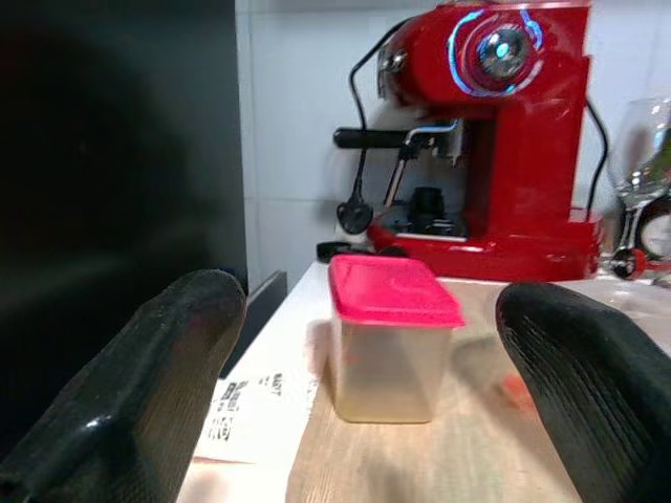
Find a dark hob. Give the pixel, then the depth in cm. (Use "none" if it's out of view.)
none
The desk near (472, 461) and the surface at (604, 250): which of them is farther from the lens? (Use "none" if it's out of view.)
The surface at (604, 250)
